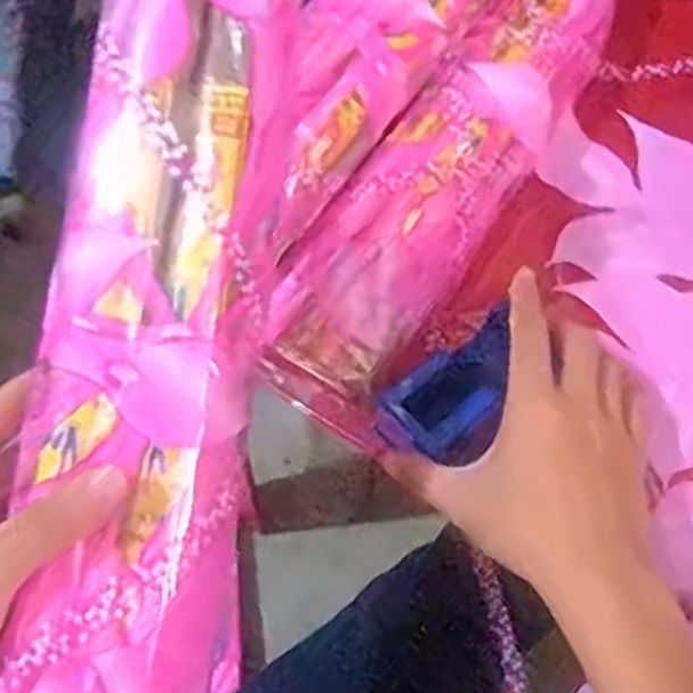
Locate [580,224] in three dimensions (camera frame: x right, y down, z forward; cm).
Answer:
(15.8, -8.2, 56.4)

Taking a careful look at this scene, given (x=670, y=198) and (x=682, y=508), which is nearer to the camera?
(x=682, y=508)

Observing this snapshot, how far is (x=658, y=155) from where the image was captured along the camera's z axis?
1.912 feet

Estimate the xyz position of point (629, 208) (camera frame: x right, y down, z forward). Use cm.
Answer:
(19.3, -9.4, 56.9)

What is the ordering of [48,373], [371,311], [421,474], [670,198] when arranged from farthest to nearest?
1. [670,198]
2. [371,311]
3. [421,474]
4. [48,373]

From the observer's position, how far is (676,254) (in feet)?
1.824

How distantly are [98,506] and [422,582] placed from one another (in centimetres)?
39.4

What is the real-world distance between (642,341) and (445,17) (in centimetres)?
23.2

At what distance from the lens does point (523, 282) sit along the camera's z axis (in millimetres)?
471

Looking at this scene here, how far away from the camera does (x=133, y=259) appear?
337 millimetres

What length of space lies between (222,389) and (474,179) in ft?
0.815

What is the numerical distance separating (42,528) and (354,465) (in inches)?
27.46

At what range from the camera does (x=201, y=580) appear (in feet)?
1.139

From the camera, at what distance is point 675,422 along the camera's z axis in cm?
48.5

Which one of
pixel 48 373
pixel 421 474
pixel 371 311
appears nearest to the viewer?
pixel 48 373

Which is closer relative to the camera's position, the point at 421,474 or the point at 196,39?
the point at 196,39

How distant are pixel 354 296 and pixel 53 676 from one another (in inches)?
9.97

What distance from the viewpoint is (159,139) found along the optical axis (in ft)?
1.101

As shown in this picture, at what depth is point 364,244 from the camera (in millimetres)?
502

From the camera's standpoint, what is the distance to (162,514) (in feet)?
1.103

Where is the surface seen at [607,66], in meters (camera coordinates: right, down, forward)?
(0.194, -0.206, 0.624)

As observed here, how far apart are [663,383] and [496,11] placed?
0.274m

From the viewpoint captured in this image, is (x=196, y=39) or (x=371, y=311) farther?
(x=371, y=311)
